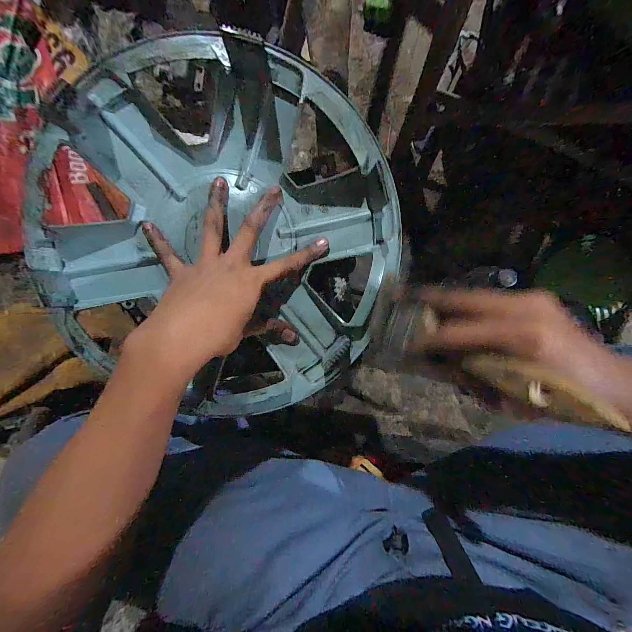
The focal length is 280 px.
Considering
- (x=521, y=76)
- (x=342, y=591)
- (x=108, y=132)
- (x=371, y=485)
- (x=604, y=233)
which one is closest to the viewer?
(x=108, y=132)

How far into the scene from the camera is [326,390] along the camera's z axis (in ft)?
2.34

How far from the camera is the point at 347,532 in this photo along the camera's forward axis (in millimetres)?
368

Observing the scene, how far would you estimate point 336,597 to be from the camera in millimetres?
329

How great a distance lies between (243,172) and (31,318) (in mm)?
229

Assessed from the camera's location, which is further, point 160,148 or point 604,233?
point 604,233

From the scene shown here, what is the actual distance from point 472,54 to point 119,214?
2.147 ft

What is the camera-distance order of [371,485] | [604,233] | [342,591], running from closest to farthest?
[342,591] < [371,485] < [604,233]

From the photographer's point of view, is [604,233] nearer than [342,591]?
No

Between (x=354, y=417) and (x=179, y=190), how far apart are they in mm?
626

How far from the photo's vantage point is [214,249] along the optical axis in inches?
10.42

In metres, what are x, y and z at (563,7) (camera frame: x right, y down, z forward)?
(0.386, -0.481, 0.433)

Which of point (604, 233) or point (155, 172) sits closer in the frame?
point (155, 172)

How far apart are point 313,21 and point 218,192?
19.90 inches

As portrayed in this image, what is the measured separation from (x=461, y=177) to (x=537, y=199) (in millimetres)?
173

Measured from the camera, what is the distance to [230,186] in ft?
0.92

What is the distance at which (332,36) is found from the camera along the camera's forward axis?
1.760 feet

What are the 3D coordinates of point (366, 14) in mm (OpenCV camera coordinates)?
(124, -744, 686)

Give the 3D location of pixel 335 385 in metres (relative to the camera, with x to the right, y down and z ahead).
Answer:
(0.051, 0.180, 0.721)

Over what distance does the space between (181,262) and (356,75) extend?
0.76 m

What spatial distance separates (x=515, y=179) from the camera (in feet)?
1.94

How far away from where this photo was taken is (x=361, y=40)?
708 millimetres

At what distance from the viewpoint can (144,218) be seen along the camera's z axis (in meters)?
0.28
